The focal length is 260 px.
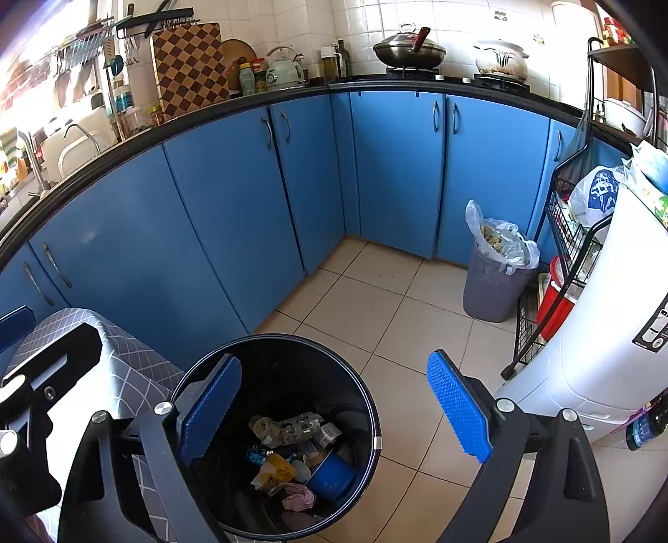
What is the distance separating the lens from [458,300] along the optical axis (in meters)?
0.965

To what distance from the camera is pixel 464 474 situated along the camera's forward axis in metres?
0.502

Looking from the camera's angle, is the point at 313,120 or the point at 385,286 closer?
the point at 313,120

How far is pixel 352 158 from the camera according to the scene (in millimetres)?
1003

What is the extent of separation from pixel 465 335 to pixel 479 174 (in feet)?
1.938

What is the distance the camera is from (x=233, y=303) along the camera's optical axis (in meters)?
0.787

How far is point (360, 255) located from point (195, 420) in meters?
1.201

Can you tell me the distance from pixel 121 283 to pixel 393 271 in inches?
40.34

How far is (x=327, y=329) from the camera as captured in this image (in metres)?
0.940

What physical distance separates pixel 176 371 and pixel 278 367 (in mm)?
239

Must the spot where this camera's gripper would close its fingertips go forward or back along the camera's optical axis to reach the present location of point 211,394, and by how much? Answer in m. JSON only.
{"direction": "back", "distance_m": 0.050}

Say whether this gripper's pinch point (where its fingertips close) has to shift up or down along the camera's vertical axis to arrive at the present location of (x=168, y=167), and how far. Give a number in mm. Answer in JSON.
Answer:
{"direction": "up", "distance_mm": 305}

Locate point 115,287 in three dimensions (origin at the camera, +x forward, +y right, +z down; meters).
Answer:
(0.425, -0.491, 0.009)

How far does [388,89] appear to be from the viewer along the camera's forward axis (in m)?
0.716

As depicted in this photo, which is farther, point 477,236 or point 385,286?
point 385,286

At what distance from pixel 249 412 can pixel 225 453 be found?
0.083 metres

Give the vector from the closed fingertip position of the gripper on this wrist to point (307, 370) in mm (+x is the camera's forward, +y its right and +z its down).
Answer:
(174, -33, 70)

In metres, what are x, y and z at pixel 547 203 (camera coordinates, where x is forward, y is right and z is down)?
(0.602, 0.714, -0.267)

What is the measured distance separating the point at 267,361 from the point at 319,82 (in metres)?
1.369

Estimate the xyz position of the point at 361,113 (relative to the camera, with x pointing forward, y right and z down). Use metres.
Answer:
(0.834, 0.110, -0.660)

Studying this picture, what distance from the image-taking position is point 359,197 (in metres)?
1.125

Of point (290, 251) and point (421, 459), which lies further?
point (290, 251)

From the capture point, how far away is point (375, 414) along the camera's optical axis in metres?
0.205

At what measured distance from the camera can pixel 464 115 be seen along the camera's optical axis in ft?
2.108

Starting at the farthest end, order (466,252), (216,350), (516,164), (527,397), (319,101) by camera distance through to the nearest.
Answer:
(466,252) → (319,101) → (516,164) → (527,397) → (216,350)

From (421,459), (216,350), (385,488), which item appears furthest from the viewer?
(421,459)

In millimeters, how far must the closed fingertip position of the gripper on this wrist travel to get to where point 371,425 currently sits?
115
